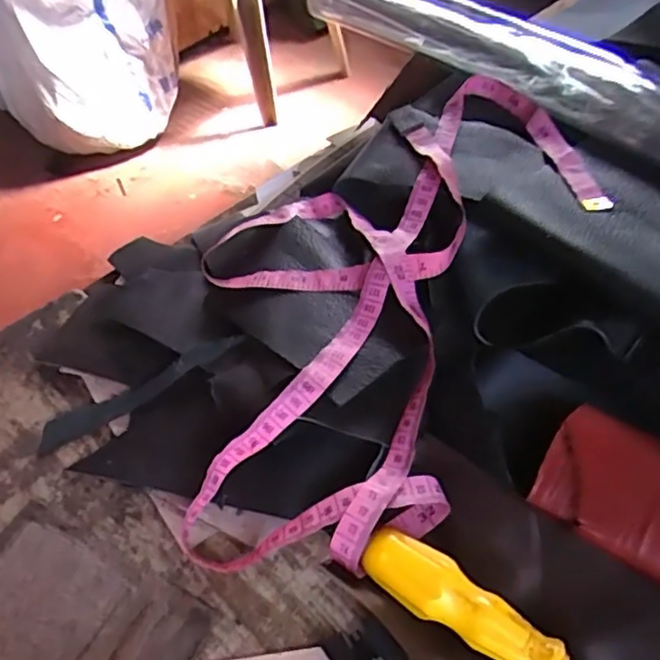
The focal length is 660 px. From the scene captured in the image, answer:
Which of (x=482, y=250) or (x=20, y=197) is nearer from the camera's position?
(x=482, y=250)

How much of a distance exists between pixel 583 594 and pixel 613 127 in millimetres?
308

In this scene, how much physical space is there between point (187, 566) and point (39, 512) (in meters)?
0.089

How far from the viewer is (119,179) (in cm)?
205.8

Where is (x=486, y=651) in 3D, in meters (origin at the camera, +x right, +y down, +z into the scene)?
(0.070, 0.144, 0.293)

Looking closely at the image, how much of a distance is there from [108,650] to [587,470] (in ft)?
0.780

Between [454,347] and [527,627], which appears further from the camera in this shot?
[454,347]

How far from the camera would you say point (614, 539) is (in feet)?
0.973

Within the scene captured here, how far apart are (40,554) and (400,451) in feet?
0.630

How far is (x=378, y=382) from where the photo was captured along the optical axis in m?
0.349

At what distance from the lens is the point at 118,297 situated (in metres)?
0.450

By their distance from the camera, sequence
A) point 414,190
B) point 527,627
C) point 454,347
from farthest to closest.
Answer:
point 414,190
point 454,347
point 527,627

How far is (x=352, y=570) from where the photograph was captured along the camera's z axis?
12.19 inches

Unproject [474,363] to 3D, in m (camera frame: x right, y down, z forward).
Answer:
(0.079, 0.019, 0.362)

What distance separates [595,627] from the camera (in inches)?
11.49

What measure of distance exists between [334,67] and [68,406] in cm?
248.5

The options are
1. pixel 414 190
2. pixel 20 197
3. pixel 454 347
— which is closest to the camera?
pixel 454 347

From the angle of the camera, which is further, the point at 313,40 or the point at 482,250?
the point at 313,40

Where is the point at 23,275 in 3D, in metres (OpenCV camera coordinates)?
(-0.875, -0.156, 1.876)

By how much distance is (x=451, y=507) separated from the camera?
0.333 meters

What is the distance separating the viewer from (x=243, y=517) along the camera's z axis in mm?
339

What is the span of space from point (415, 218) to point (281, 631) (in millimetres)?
244

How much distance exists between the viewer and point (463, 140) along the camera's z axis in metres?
0.439
